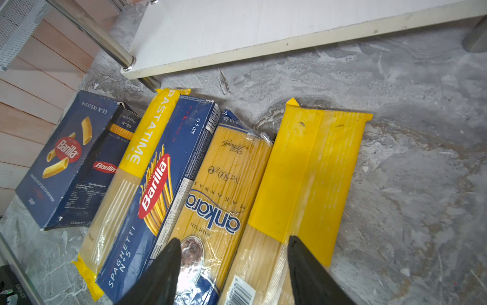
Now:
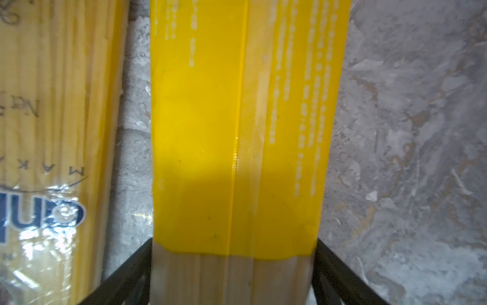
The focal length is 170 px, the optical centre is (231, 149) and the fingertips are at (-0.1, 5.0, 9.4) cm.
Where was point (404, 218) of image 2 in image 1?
[436, 297]
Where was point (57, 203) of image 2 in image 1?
[232, 218]
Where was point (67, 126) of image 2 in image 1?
[245, 189]
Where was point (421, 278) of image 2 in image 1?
out of view
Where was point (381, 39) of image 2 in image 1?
[398, 179]
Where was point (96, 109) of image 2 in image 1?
[254, 185]
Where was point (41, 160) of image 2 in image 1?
[233, 199]
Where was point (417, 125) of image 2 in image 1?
[433, 231]
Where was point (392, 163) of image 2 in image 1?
[418, 252]
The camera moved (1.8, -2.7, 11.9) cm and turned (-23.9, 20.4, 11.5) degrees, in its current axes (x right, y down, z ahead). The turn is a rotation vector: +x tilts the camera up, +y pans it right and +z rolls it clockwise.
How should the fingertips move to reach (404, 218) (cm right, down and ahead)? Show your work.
Match in image 1: (436, 297)
Lens distortion: small
With the camera's turn undone = (436, 297) rotated by (23.9, -20.4, -11.5) degrees = (320, 160)
Parallax in x = 320 - 404 = -84 px
Pixels from centre = 320 - 231 = 89 px
Depth = (focal length × move right - pixels from centre × move ahead) / parallax = (170 × 1.8 - 89 × 11.9) / (-84) = (306 - 1059.1) / (-84) = -753.1 / (-84) = 9.0 cm
Right of the camera ≈ 9.2 cm
Down from the camera ≈ 3.4 cm
Offset = (right, down, depth) - fingertips = (9.2, 3.4, 9.0) - (-0.1, 5.0, 9.4) = (9.3, -1.6, -0.4) cm
Between the fingers? no
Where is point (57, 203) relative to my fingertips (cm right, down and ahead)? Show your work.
Match in image 1: (232, 218)
Lens distortion: small
With the camera's turn undone = (232, 218) rotated by (23.9, -20.4, -11.5) degrees = (178, 149)
Parallax in x = 178 - 57 = 121 px
Pixels from centre = 178 - 231 = -53 px
Depth = (focal length × move right - pixels from centre × move ahead) / parallax = (170 × 1.8 - (-53) × 11.9) / 121 = (306 - (-630.7)) / 121 = 936.7 / 121 = 7.7 cm
Right of the camera ≈ -7.9 cm
Down from the camera ≈ 2.3 cm
Offset = (right, down, depth) - fingertips = (-7.9, 2.3, 7.7) - (-0.1, 5.0, 9.4) = (-7.8, -2.7, -1.7) cm
Between the fingers? no
